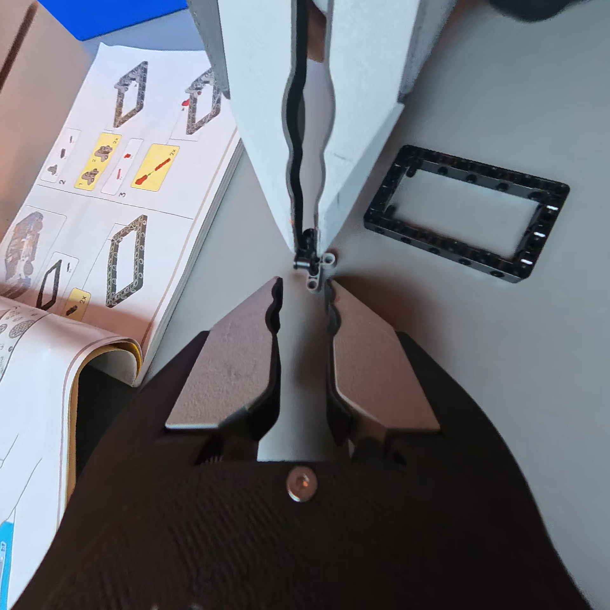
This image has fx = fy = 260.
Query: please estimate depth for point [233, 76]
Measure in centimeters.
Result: Approximately 9.0 cm.
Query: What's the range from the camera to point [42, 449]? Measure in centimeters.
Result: Approximately 13.3 cm.
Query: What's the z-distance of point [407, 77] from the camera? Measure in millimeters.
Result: Approximately 80 mm.
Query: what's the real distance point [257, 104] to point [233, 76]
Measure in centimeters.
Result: Approximately 1.1 cm.
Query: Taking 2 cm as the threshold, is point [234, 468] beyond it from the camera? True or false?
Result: True.
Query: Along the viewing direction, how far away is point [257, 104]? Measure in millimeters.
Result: Approximately 93 mm.
